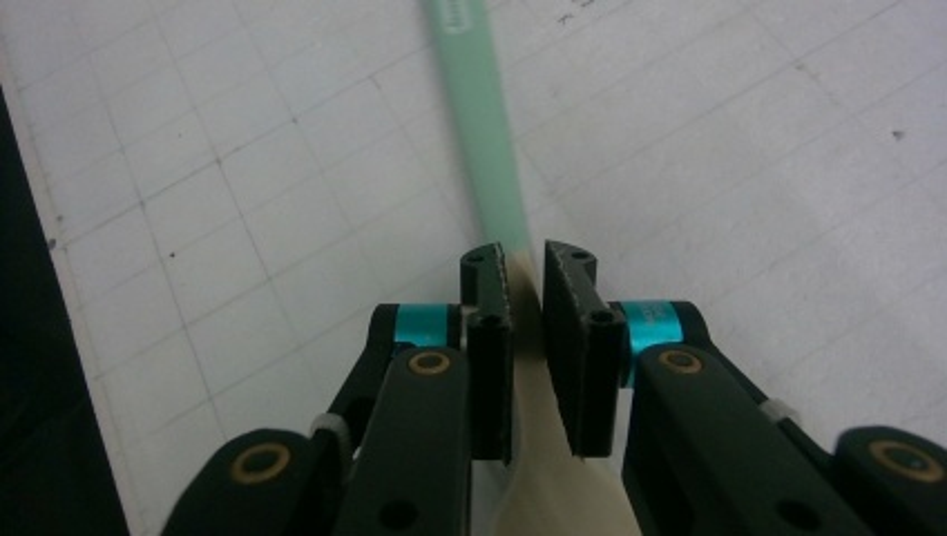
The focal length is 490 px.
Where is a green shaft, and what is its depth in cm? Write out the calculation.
Pixel: (485, 144)
Opposite edges: (457, 133), (507, 123)
Span in the image = sqrt((507 - 457)^2 + (133 - 123)^2) = 51 px
Real span ≈ 1.3 cm
Depth = focal length * real span / span in the image = 490 * 1.3 / 51 = 12.5 cm
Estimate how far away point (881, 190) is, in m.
0.11
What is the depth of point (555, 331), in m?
0.09
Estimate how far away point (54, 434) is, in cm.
11.7
